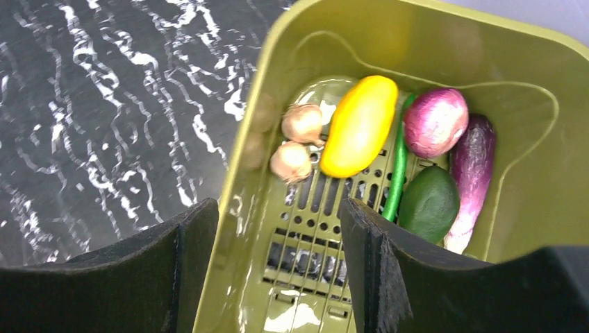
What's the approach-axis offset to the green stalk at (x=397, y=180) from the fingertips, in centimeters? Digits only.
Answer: 12.9
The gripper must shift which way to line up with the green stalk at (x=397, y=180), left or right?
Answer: right
